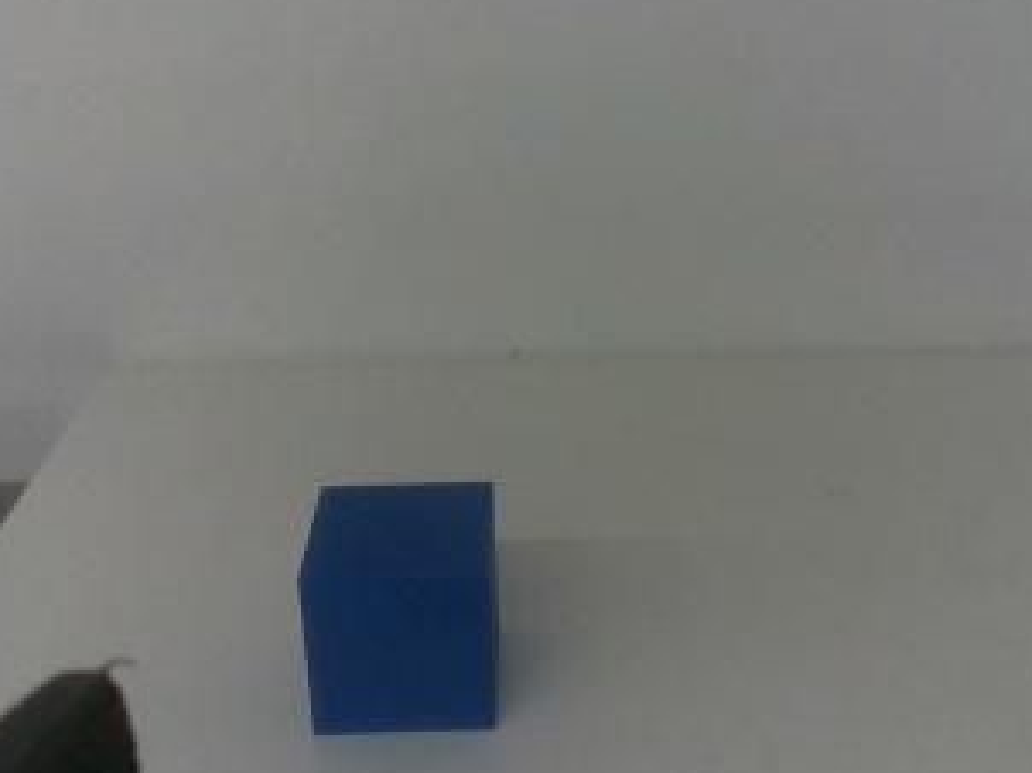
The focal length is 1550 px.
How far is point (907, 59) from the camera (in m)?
0.593
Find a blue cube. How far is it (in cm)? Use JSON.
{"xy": [398, 559], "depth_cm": 41.2}
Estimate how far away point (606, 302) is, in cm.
63.7
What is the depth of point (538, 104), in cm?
60.2
